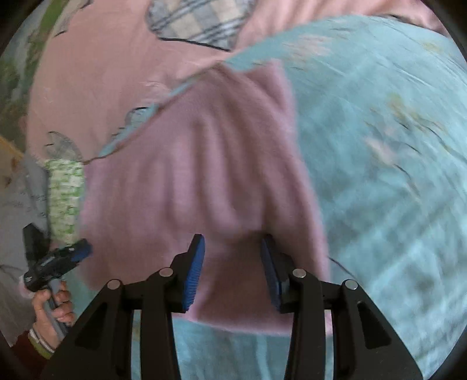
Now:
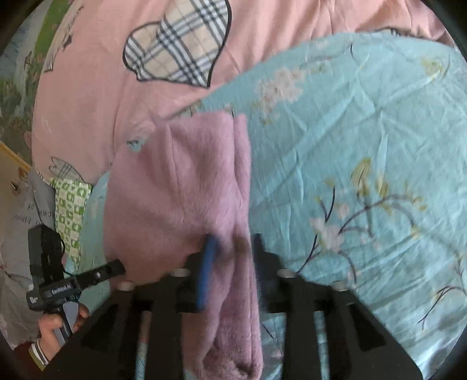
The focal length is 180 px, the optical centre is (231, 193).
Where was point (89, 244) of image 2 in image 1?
[85, 226]
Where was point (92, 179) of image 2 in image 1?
[91, 156]
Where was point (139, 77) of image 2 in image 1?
[161, 36]
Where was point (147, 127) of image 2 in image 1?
[160, 91]
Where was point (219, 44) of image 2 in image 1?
[244, 12]
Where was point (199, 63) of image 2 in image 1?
[225, 27]
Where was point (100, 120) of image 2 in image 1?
[110, 84]
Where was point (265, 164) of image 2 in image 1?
[310, 99]
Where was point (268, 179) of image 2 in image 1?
[317, 109]
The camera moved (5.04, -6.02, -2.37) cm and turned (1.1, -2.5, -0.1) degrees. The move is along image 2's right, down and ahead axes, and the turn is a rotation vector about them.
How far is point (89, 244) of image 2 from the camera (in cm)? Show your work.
Same point in image 1: (85, 226)
Lens distortion: too large to triangulate
Depth ≈ 42.1 cm
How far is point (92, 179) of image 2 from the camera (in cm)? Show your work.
Same point in image 1: (91, 156)
Lens distortion: too large to triangulate
Depth ≈ 48.3 cm
